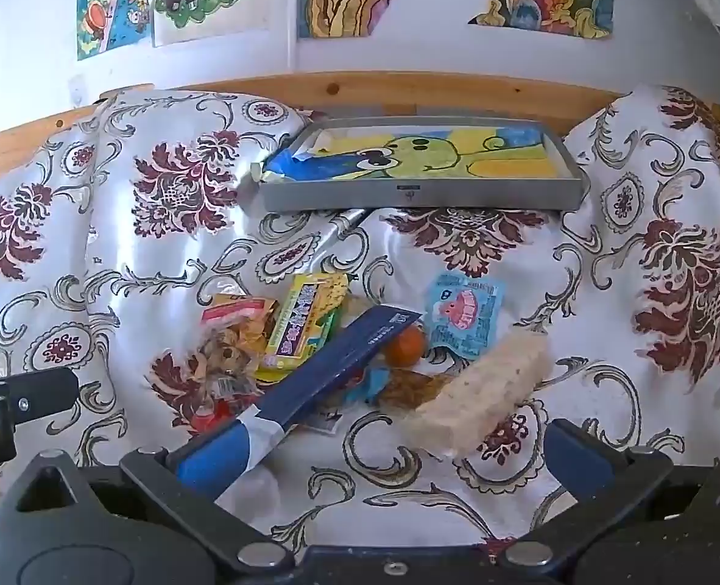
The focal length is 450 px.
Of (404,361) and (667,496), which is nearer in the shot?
(667,496)

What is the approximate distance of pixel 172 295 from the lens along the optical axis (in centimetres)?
41.7

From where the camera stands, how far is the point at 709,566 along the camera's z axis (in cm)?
3.9

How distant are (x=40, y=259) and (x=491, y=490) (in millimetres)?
490

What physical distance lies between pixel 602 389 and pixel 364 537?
17.2 cm

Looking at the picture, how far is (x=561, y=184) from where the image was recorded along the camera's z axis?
1.392ft

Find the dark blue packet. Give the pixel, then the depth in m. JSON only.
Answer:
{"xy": [331, 366], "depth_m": 0.300}

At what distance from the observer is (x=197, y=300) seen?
42.9cm

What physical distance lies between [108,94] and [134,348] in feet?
2.141

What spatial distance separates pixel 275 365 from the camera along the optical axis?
345 millimetres

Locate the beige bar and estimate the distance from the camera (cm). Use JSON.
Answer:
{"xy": [483, 390], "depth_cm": 25.8}

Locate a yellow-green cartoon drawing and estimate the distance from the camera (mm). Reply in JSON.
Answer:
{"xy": [424, 159], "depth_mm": 589}

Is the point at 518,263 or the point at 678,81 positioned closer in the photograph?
the point at 518,263

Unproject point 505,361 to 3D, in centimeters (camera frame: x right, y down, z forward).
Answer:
(9.3, 4.4, 28.0)

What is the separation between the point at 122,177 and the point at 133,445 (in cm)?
34.8

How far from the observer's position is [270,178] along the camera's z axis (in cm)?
48.7

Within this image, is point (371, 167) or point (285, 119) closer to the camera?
point (371, 167)

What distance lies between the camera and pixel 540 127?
0.613 m

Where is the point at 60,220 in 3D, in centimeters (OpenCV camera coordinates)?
(-36.5, -8.9, 46.0)

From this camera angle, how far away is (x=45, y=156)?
497mm
